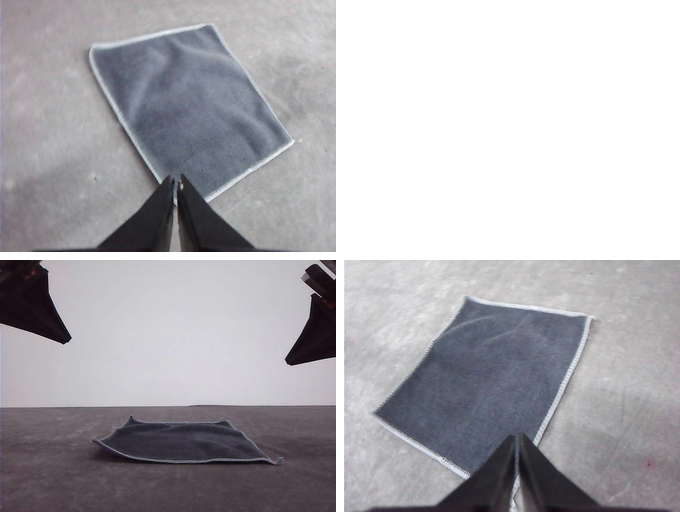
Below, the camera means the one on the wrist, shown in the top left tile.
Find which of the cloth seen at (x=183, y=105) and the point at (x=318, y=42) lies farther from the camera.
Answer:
The point at (x=318, y=42) is further.
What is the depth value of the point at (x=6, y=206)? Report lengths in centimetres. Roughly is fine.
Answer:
About 23 cm from the camera.
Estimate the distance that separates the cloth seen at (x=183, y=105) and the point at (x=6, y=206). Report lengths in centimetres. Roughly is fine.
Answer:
approx 23 cm
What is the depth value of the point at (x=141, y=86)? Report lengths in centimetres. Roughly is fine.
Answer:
33 cm, roughly.
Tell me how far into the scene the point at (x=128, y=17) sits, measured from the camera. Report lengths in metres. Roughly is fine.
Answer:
About 0.38 m from the camera.
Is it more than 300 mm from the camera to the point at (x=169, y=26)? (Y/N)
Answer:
Y
